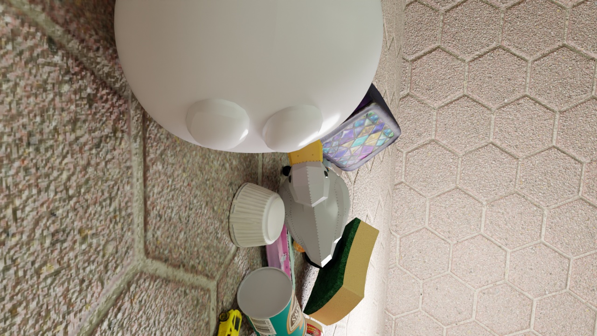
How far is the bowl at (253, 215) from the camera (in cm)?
74.8
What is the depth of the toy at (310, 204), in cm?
80.8
